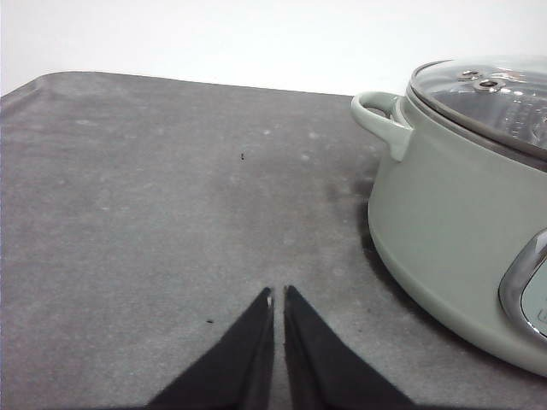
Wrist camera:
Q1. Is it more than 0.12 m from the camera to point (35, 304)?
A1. Yep

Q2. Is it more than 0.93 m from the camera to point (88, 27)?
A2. Nope

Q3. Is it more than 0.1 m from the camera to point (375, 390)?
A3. Nope

